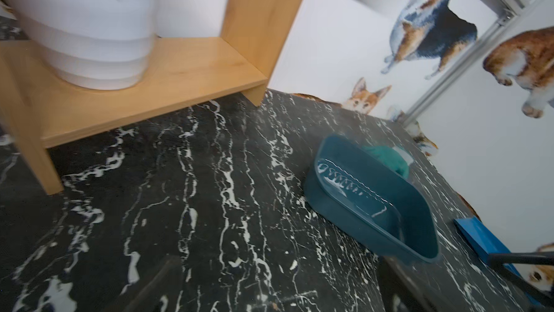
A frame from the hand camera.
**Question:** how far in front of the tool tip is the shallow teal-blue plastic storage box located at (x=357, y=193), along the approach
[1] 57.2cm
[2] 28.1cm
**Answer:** 2

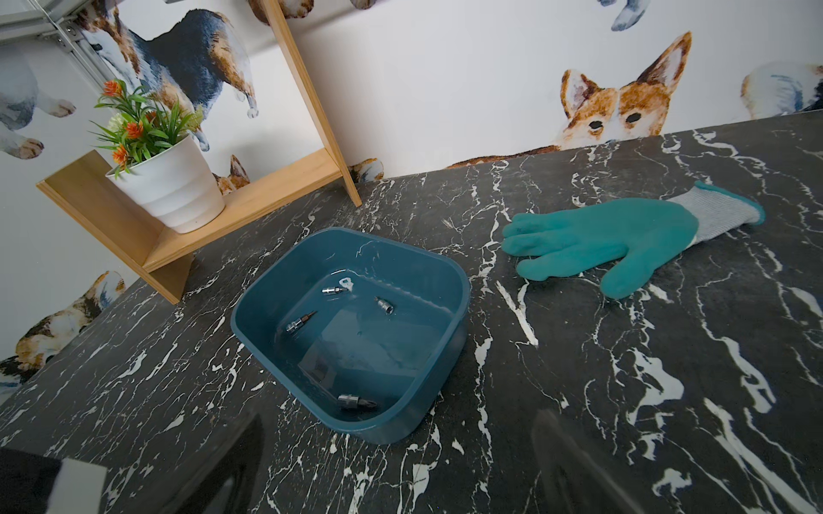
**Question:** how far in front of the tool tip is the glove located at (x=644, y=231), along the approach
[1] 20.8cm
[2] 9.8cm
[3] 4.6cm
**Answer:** 1

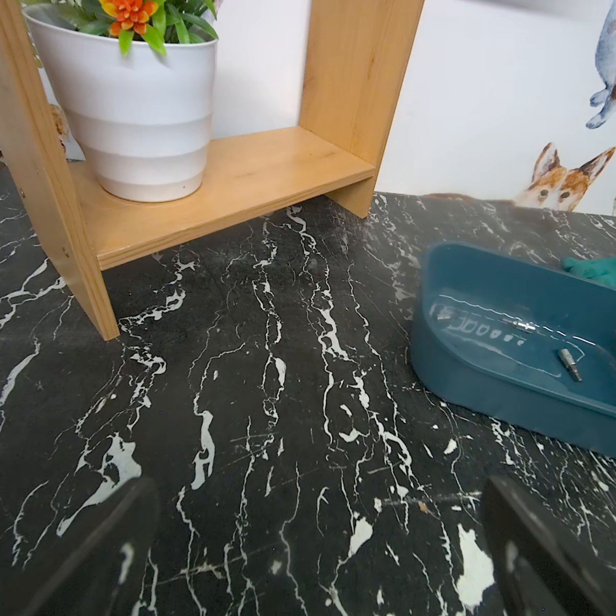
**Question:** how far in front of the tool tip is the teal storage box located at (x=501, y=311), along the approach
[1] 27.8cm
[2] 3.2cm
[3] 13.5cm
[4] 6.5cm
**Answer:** 1

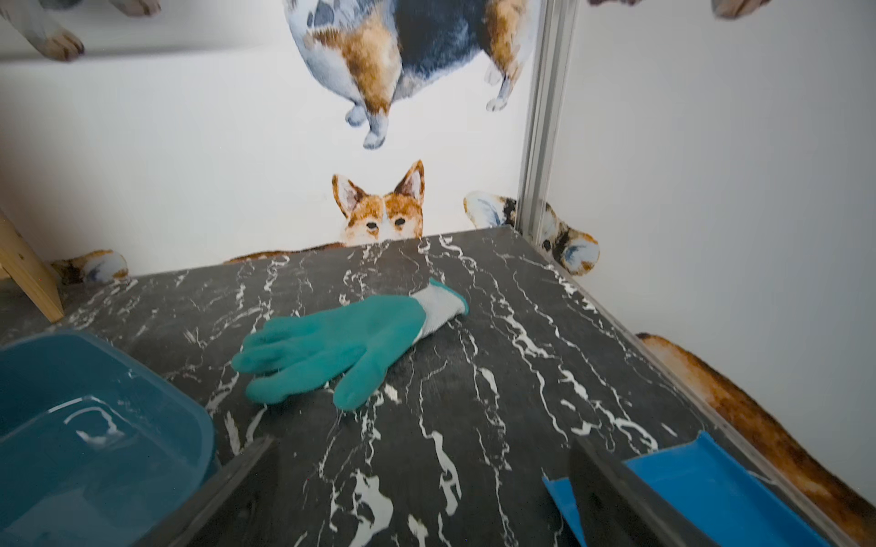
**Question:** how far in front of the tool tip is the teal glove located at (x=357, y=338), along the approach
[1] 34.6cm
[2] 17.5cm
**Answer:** 2

